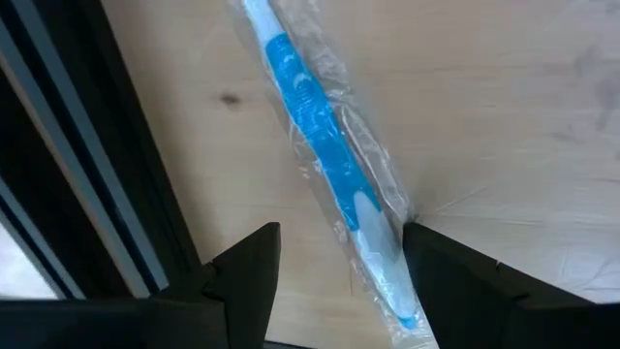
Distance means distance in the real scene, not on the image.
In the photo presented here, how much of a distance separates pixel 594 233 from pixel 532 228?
0.016 meters

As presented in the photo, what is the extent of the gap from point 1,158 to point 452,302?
162mm

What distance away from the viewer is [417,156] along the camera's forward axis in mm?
96

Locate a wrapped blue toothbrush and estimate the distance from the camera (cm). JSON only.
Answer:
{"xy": [324, 165], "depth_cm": 10.1}

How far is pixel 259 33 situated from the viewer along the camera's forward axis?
88 millimetres

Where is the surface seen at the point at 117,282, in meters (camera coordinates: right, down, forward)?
(-0.099, 0.053, 0.158)

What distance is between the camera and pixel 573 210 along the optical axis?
0.302 feet

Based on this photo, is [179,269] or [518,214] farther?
[179,269]

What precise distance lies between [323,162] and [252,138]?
0.026 m

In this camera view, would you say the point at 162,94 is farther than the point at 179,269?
No

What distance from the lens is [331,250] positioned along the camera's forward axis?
0.408ft

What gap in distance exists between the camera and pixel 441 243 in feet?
0.284

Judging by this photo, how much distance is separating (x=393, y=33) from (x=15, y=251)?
0.217 metres

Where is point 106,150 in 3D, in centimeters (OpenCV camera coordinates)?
(-7.0, -0.9, 10.5)

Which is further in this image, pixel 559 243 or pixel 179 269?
pixel 179 269

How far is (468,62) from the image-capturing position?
3.13 inches

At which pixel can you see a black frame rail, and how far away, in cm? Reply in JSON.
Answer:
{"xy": [107, 194], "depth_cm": 11.9}

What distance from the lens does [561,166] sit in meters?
0.087

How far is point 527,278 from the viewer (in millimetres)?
66
